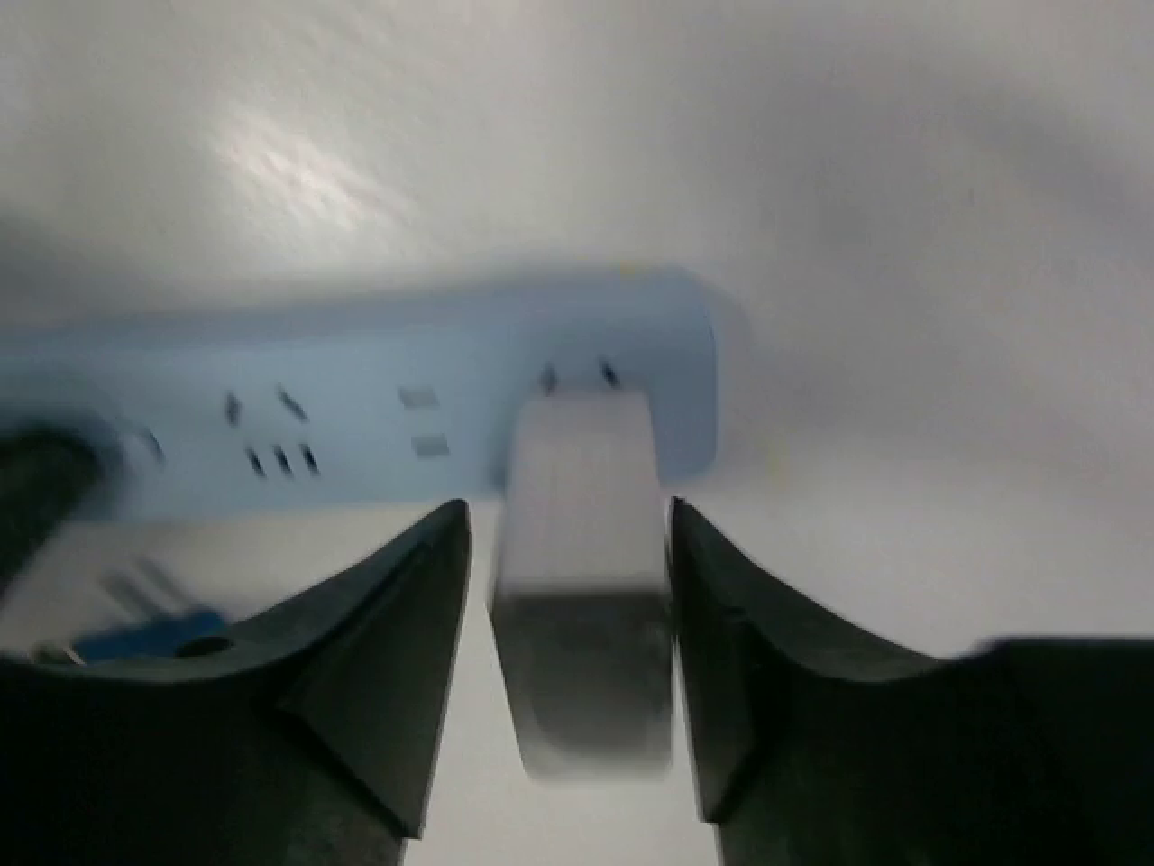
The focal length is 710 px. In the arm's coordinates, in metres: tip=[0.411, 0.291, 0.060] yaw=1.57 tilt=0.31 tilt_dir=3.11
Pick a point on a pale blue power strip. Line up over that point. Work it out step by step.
Pale blue power strip: at (363, 405)
Where the gripper would land: (566, 517)
Offset right in the image ~ -0.044 m
Offset up in the image ~ 0.018 m
Image right, in the arm's axes = (cos(yaw), sin(yaw)) = (cos(1.57), sin(1.57)) = (0.001, 1.000)
Image up, in the arm's axes = (-sin(yaw), cos(yaw)) = (-1.000, 0.001)
Move = offset right * image right + offset up * image up = -0.044 * (0.001, 1.000) + 0.018 * (-1.000, 0.001) = (-0.018, -0.044) m
New position = tip + move = (0.411, 0.291) + (-0.018, -0.044) = (0.393, 0.247) m
Length of the move = sqrt((-0.018)**2 + (-0.044)**2) = 0.048 m
Lined up already (within 0.02 m)? 0.048 >= 0.02, so no
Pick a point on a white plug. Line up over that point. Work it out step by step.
White plug: at (577, 542)
Where the gripper would land: (566, 517)
Offset right in the image ~ 0.004 m
Offset up in the image ~ 0.023 m, ignoring height (the point only appears below the landing spot because of the viewpoint)
Image right, in the arm's axes = (cos(yaw), sin(yaw)) = (cos(1.57), sin(1.57)) = (0.001, 1.000)
Image up, in the arm's axes = (-sin(yaw), cos(yaw)) = (-1.000, 0.001)
Move = offset right * image right + offset up * image up = 0.004 * (0.001, 1.000) + 0.023 * (-1.000, 0.001) = (-0.023, 0.004) m
New position = tip + move = (0.411, 0.291) + (-0.023, 0.004) = (0.388, 0.295) m
Length of the move = sqrt((-0.023)**2 + 0.004**2) = 0.023 m
Lined up already (within 0.02 m)? 0.023 >= 0.02, so no
